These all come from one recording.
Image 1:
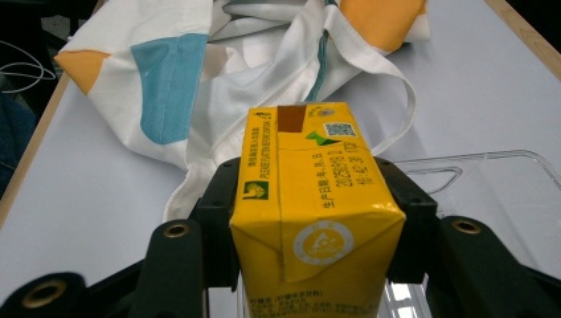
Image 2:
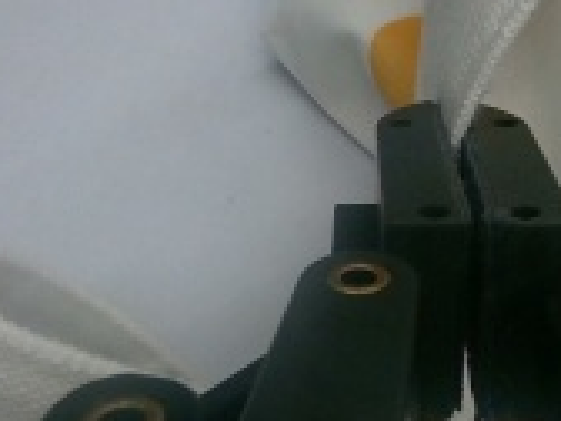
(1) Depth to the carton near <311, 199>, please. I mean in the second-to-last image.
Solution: It's about 7.0 cm away.
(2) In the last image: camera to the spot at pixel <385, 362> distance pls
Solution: 6.3 cm from the camera.
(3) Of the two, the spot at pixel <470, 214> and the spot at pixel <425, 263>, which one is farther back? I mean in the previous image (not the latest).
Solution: The spot at pixel <470, 214> is further.
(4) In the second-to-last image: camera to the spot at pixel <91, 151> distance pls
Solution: It's about 24.1 cm away.
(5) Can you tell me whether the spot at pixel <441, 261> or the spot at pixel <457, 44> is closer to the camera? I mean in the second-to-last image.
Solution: The spot at pixel <441, 261>.
